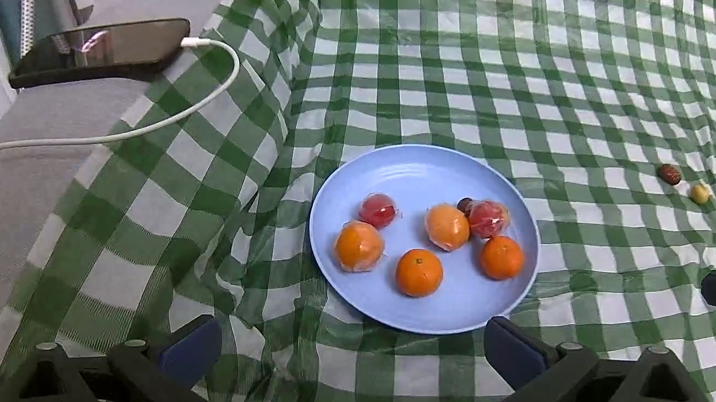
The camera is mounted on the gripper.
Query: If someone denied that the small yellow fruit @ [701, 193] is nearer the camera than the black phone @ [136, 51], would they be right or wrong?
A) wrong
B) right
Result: B
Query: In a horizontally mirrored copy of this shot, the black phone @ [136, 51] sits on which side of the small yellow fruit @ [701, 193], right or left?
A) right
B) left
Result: A
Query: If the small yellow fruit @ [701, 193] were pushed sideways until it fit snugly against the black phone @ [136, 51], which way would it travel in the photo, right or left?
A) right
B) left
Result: B
